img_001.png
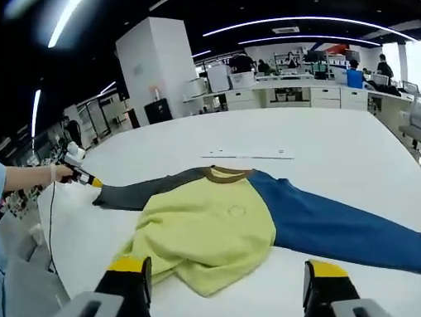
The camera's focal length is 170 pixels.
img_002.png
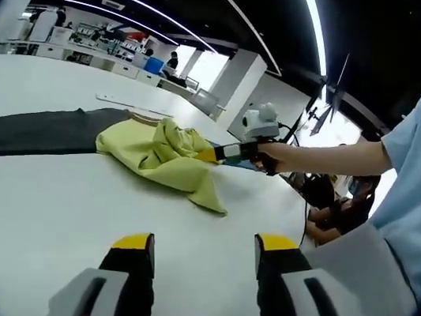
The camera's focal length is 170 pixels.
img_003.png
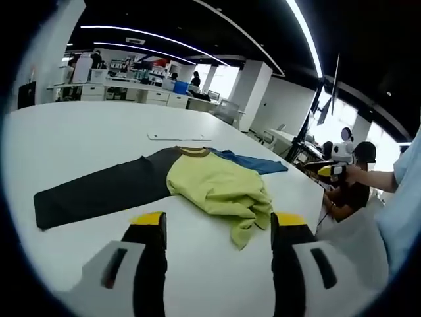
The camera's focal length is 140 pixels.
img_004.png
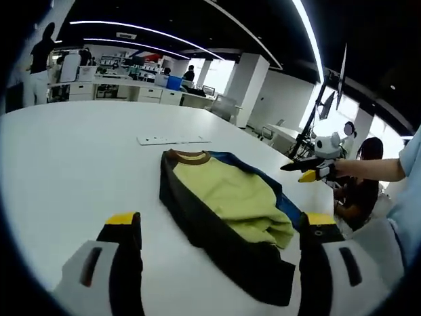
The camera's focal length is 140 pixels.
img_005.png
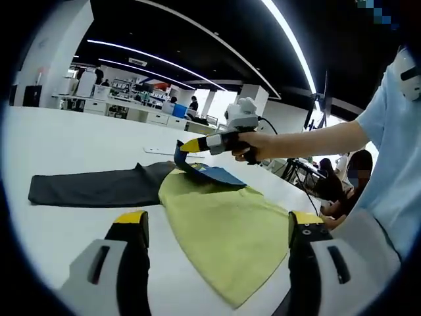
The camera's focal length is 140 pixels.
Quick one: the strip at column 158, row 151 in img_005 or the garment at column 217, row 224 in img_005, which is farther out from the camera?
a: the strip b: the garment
a: the strip
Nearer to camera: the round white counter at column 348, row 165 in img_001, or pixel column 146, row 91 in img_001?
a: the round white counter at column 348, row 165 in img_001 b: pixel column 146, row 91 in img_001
a: the round white counter at column 348, row 165 in img_001
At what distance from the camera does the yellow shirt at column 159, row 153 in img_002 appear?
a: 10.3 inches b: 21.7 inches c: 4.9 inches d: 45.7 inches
a: 10.3 inches
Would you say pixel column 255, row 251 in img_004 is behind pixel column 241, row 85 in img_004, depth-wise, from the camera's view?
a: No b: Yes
a: No
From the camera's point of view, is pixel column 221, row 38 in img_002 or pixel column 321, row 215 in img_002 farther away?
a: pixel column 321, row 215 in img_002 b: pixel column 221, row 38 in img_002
b: pixel column 221, row 38 in img_002
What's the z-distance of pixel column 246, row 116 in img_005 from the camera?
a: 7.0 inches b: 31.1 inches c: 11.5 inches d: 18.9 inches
c: 11.5 inches
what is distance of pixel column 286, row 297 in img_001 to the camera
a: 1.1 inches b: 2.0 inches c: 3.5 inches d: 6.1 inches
d: 6.1 inches
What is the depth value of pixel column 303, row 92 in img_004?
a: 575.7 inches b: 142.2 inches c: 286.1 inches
b: 142.2 inches
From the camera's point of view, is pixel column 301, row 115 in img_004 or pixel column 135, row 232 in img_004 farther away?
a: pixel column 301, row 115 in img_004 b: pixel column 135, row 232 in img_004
a: pixel column 301, row 115 in img_004
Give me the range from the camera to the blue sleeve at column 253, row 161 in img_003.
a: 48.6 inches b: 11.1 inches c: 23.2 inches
c: 23.2 inches
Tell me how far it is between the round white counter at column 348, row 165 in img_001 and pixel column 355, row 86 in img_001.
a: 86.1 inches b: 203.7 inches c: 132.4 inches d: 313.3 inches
a: 86.1 inches
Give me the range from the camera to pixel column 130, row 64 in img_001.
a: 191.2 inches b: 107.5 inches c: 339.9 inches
b: 107.5 inches
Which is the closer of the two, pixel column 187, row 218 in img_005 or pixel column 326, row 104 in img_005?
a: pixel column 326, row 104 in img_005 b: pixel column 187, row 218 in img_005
b: pixel column 187, row 218 in img_005
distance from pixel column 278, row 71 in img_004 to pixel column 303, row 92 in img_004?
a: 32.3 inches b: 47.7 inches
b: 47.7 inches
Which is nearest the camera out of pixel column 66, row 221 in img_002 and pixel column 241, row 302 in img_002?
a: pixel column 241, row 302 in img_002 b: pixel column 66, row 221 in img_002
b: pixel column 66, row 221 in img_002
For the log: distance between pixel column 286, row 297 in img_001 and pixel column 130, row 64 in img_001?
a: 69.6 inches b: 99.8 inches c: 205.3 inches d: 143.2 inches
d: 143.2 inches
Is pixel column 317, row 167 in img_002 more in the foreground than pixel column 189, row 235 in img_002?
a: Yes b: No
b: No
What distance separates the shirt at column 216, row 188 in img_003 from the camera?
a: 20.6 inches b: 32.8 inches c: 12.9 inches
c: 12.9 inches
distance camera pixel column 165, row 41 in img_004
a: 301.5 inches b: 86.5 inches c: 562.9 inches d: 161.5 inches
d: 161.5 inches
